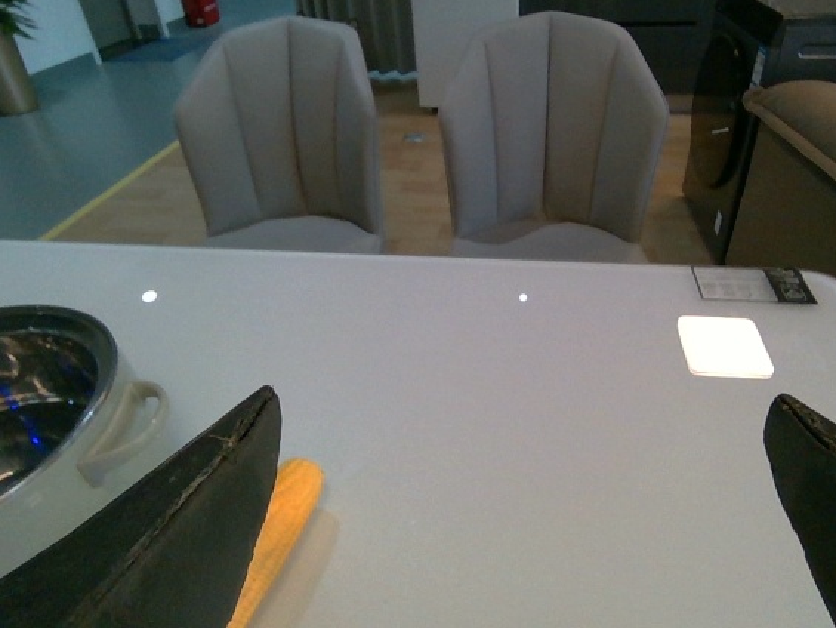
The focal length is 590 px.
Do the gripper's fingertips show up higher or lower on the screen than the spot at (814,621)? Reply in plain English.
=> In the camera image, the gripper's fingertips appear higher than the spot at (814,621).
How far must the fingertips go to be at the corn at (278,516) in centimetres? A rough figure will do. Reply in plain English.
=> 39 centimetres away.
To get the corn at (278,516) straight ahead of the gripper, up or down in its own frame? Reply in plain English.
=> Move down.
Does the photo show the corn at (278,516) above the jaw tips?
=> No.
